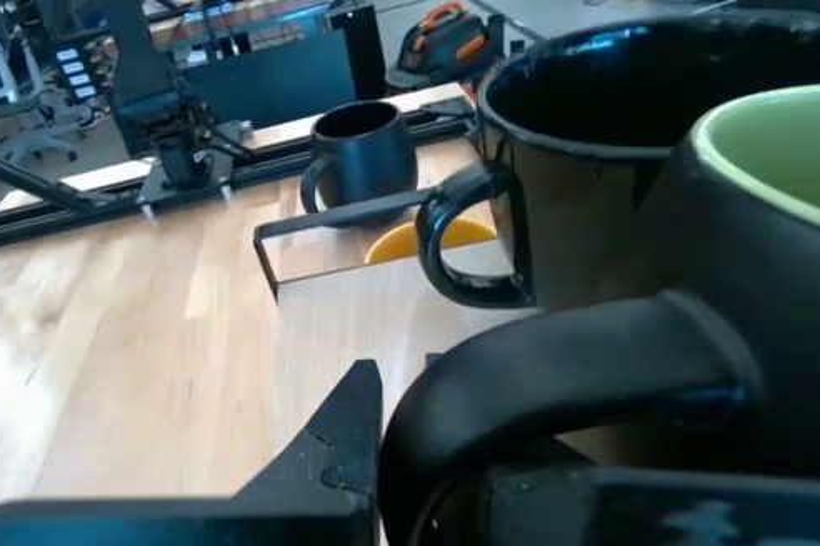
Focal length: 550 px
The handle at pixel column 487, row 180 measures 37mm across.
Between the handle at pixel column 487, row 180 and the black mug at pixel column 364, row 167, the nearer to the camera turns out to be the handle.
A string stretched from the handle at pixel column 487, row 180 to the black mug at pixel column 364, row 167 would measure 348mm.
